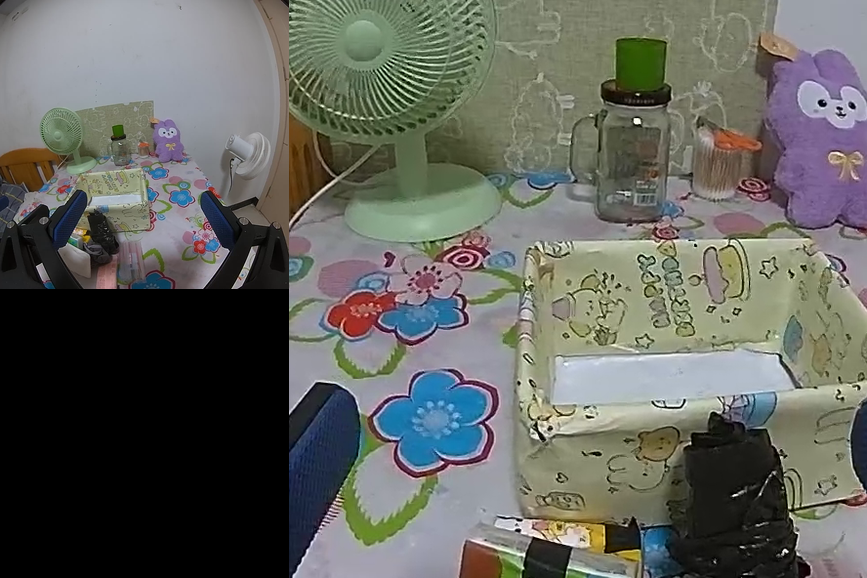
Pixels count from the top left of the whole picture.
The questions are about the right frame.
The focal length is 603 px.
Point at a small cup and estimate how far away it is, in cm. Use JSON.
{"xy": [719, 165], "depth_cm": 68.1}
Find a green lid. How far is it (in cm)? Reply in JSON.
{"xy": [642, 64], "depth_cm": 57.9}
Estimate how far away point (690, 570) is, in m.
0.231
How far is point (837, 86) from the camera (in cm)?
66.3
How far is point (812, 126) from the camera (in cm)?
63.8
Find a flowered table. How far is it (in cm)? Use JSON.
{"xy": [362, 561], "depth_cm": 26.4}
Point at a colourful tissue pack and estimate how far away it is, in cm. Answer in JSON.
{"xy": [538, 571], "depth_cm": 21.1}
